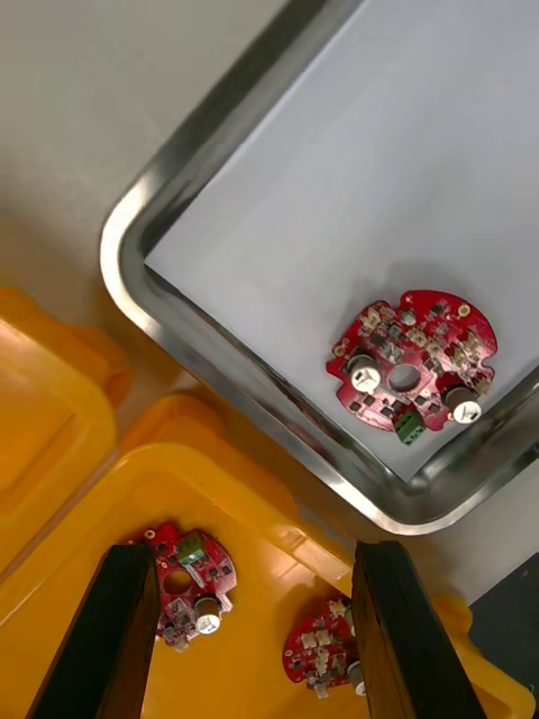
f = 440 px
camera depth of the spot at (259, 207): 0.225 meters
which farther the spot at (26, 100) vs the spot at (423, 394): The spot at (423, 394)
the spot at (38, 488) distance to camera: 0.195 meters
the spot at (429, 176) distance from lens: 0.227 meters
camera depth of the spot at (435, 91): 0.214 meters
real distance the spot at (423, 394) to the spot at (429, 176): 0.121 meters
